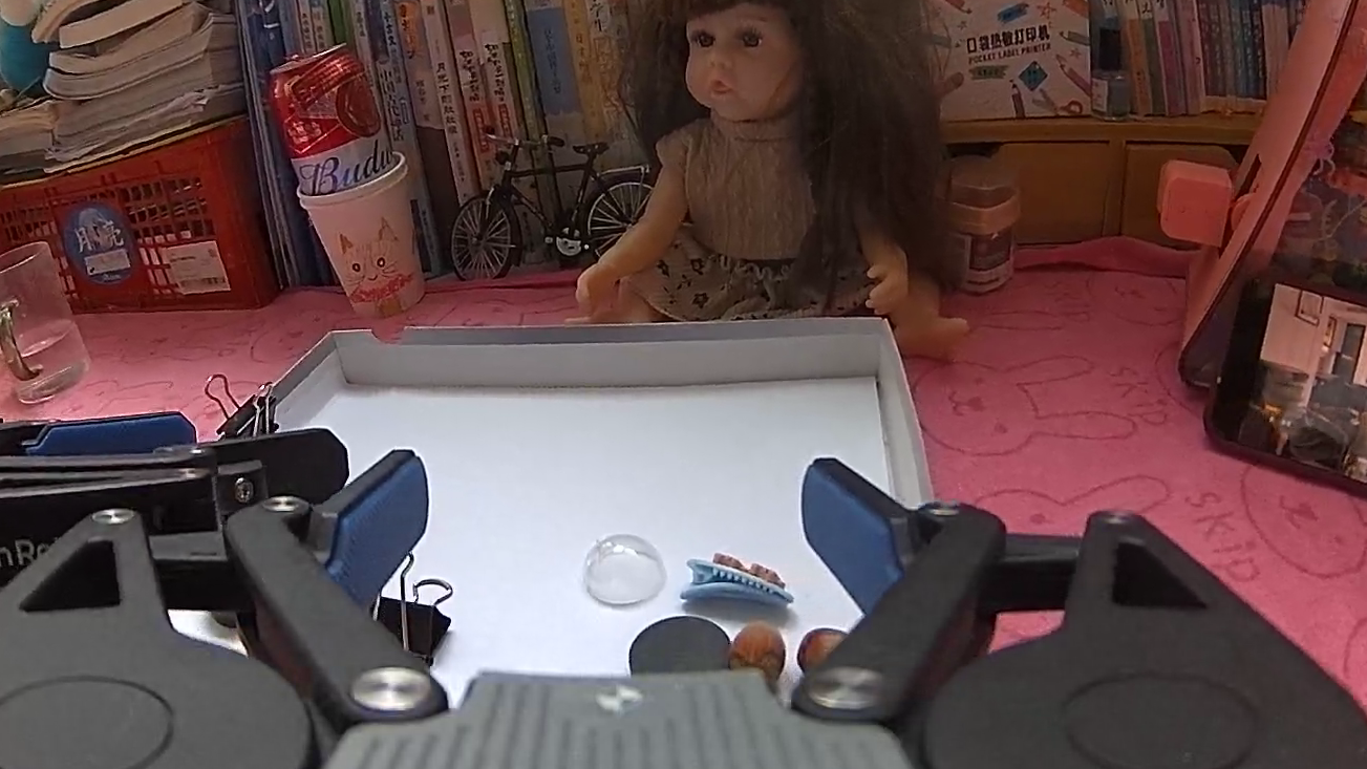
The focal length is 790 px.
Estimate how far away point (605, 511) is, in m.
0.311
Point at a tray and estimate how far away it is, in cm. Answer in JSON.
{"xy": [905, 418], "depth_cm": 28.8}
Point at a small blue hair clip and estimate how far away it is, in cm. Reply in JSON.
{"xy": [732, 577], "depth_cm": 24.9}
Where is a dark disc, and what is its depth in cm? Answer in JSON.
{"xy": [680, 648], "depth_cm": 23.1}
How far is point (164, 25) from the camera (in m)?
0.503
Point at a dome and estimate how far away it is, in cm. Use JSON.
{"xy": [624, 570], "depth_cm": 27.7}
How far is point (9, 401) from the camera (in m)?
0.467
